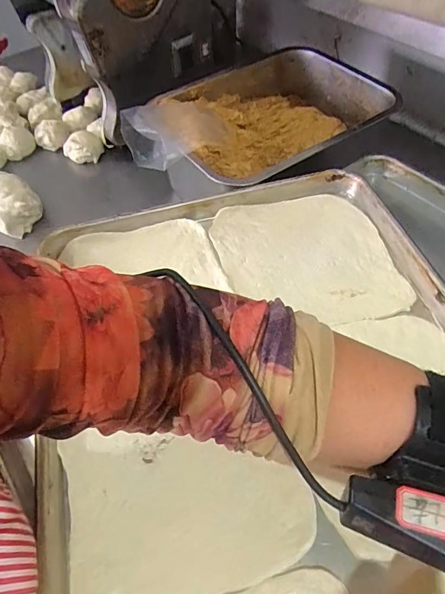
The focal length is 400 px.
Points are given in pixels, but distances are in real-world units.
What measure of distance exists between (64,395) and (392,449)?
0.583 ft

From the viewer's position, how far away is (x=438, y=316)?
407 mm

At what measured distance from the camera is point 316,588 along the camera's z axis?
0.289m

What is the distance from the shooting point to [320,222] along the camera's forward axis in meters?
0.500

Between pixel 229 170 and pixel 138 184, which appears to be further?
pixel 138 184

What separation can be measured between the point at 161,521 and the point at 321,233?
0.349 meters

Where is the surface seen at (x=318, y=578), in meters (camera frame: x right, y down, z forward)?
(0.070, 0.203, 0.293)

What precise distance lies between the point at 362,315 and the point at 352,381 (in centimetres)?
21.5

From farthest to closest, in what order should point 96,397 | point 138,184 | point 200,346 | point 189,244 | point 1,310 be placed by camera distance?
1. point 138,184
2. point 189,244
3. point 200,346
4. point 96,397
5. point 1,310

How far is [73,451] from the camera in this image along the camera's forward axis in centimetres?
35.0

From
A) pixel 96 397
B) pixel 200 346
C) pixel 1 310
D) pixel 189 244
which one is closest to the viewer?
pixel 1 310

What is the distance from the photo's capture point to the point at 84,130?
0.782 meters

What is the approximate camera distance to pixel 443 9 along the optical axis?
43.0 centimetres

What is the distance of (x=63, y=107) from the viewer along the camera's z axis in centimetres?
85.7

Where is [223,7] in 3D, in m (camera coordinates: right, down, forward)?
(0.003, -0.746, 1.043)

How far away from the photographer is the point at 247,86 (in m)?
0.731

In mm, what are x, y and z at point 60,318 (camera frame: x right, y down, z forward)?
(-76, 10, 190)

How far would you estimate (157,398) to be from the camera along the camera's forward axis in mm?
227

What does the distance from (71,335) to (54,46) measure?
0.810 meters

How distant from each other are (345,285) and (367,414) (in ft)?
0.801

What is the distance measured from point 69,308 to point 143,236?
1.038 feet

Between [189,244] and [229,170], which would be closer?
[189,244]

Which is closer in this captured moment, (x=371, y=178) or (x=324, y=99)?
(x=371, y=178)
